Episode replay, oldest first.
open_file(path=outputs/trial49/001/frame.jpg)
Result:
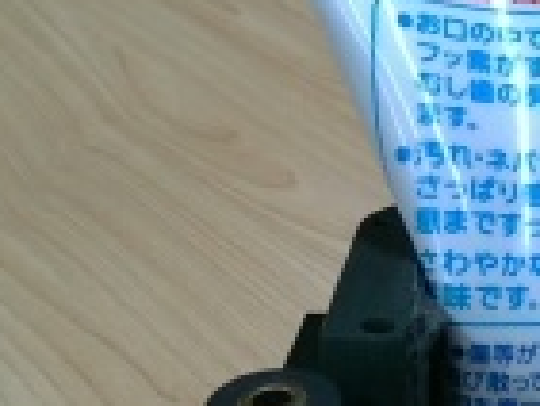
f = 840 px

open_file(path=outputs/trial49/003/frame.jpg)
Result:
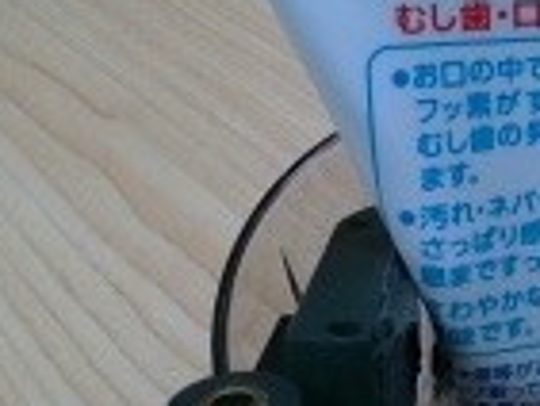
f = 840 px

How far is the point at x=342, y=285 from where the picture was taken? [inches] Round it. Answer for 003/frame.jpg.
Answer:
Close to 3 inches.
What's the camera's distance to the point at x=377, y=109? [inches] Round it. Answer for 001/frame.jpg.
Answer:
I'd estimate 3 inches.
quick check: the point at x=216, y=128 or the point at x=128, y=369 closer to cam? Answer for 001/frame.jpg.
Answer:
The point at x=128, y=369 is closer.
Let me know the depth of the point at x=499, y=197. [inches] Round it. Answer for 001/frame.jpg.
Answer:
Somewhere near 3 inches.
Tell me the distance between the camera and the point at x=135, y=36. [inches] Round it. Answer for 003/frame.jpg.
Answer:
It's 12 inches away.
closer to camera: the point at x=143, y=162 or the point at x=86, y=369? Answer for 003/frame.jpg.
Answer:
The point at x=86, y=369, by the look of it.
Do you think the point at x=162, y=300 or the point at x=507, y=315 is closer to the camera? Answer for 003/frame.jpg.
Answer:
Closer: the point at x=507, y=315
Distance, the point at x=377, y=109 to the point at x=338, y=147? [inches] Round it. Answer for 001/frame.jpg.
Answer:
~11 inches
